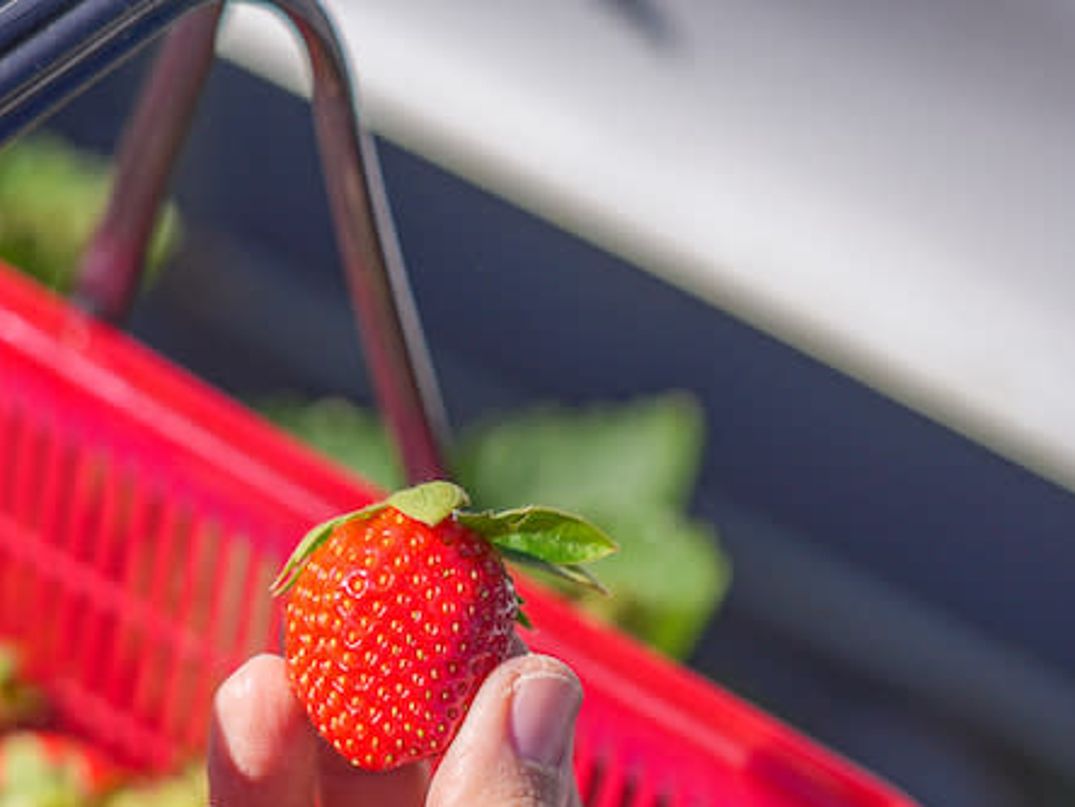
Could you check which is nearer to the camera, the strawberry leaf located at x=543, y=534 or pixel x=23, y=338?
the strawberry leaf located at x=543, y=534

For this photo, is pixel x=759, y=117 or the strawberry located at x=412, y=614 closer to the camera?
the strawberry located at x=412, y=614

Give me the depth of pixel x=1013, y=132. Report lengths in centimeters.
48.2 centimeters

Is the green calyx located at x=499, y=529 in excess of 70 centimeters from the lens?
nope

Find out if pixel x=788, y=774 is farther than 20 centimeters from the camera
yep

